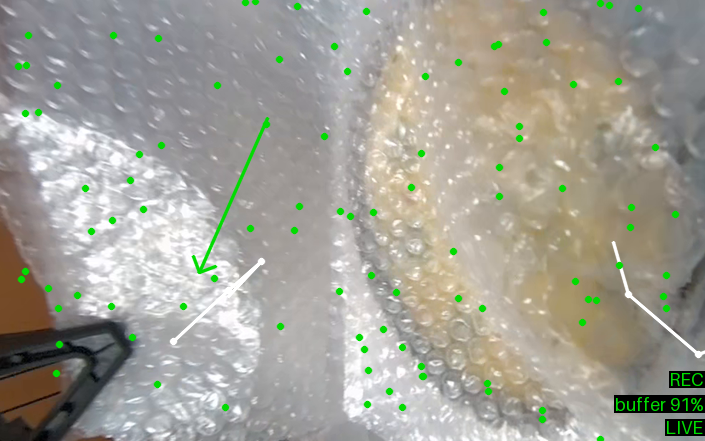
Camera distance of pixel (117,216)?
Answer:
roughly 21.2 cm
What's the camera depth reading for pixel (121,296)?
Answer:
roughly 21.8 cm
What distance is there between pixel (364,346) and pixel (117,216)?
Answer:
roughly 11.1 cm
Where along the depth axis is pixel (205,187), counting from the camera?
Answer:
roughly 21.2 cm
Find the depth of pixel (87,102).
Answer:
roughly 20.0 cm
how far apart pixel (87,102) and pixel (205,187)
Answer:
roughly 4.6 cm
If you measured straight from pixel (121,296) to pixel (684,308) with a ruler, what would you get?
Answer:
roughly 20.9 cm
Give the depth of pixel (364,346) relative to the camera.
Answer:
roughly 23.1 cm
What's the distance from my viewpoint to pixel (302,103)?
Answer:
roughly 21.7 cm
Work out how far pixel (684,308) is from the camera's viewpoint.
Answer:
roughly 12.7 cm
